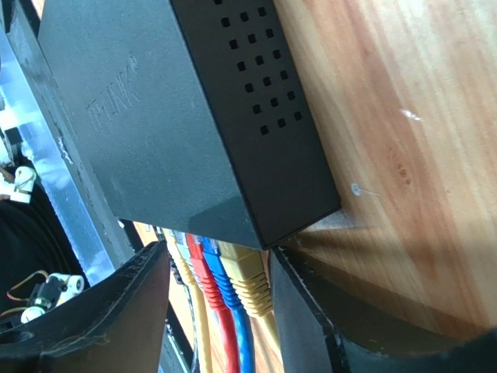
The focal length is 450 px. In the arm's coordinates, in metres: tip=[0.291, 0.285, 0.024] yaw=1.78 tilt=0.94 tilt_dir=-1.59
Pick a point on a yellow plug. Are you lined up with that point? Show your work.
Yellow plug: pixel (242, 261)
Where the gripper would land if lowered straight down: (225, 251)
Gap right in the picture ≈ 0.010 m
Gap up in the picture ≈ 0.003 m
Picture right, in the arm's axes = (cos(yaw), sin(yaw)) = (cos(1.78), sin(1.78)) = (-0.208, 0.978)
Picture up, in the arm's axes = (-sin(yaw), cos(yaw)) = (-0.978, -0.208)
Move = gap right * picture right + gap up * picture up = 0.010 * (-0.208, 0.978) + 0.003 * (-0.978, -0.208) = (-0.005, 0.009) m
Goal = tip + move = (0.291, 0.285) + (-0.005, 0.009) = (0.286, 0.294) m
Length of the move = sqrt((-0.005)^2 + 0.009^2) = 0.010 m
Lined up (within 0.02 m)? 0.010 < 0.02, so yes
